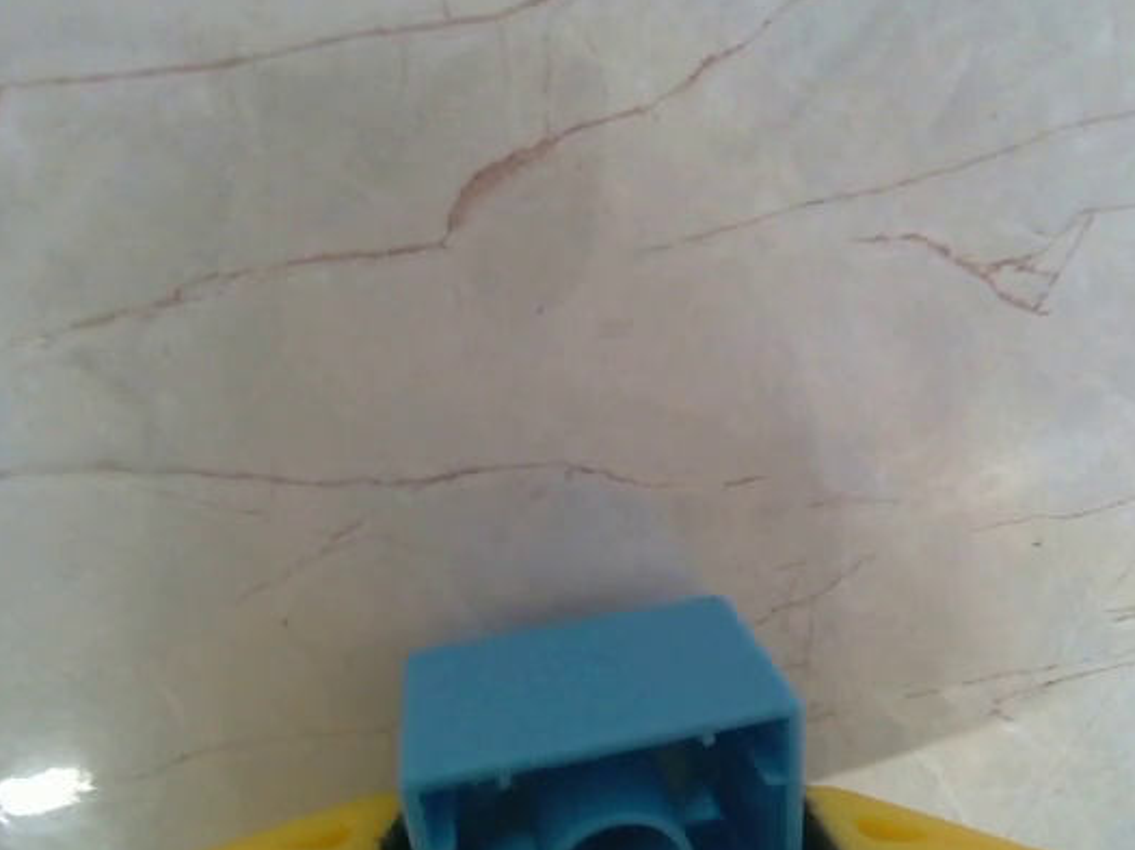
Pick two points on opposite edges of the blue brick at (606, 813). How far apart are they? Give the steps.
Physical span ≈ 3.3 cm
Edges: (405, 813), (798, 813)
Apparent span = 798 - 405 = 393 px
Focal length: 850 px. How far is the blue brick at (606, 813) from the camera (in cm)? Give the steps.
Depth = focal length · physical span / apparent span = 850 · 3.3 / 393 = 7.1 cm
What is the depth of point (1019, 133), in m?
0.077
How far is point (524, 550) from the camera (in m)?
0.084
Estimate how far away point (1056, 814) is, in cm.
11.1
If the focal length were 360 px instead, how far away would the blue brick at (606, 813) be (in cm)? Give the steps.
Depth = focal length · physical span / apparent span = 360 · 3.3 / 393 = 3.0 cm
